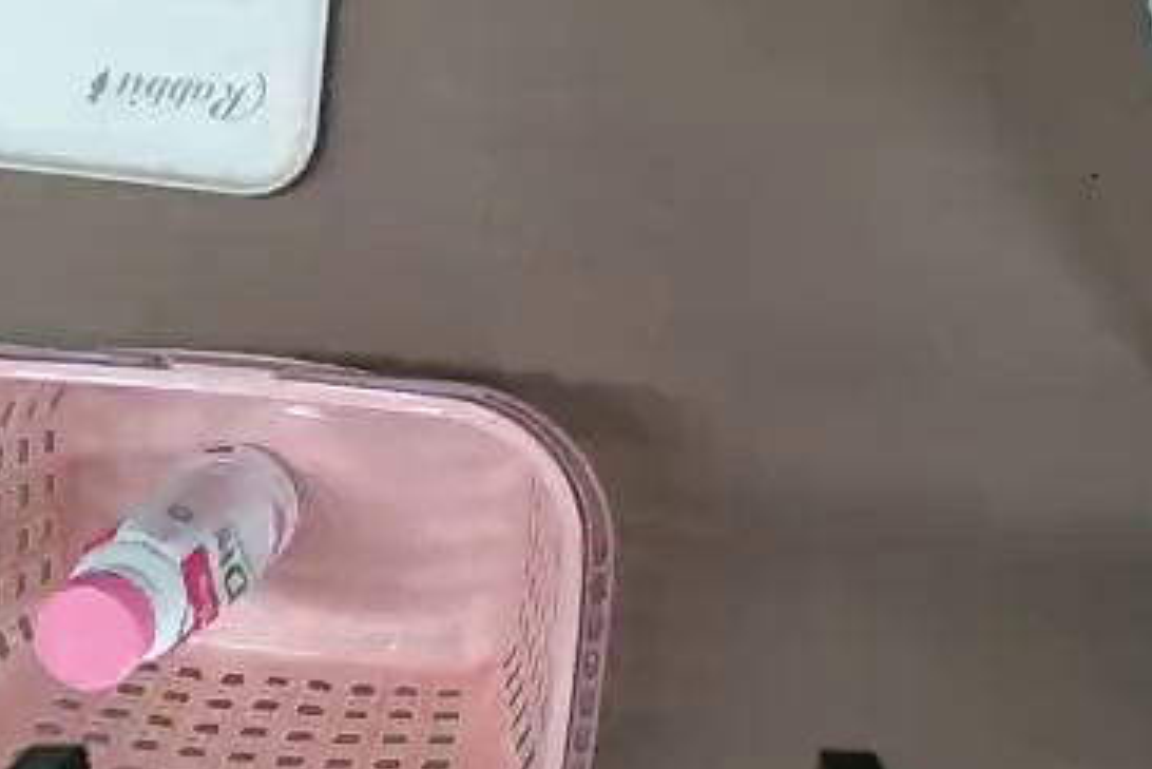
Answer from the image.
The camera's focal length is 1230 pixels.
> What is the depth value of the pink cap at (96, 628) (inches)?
The depth is 16.8 inches.
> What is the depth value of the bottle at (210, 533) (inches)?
The depth is 19.7 inches.
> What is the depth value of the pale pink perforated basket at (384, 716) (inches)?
The depth is 23.3 inches.
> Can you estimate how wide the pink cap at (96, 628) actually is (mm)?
41 millimeters wide.
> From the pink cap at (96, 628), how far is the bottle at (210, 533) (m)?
~0.080 meters
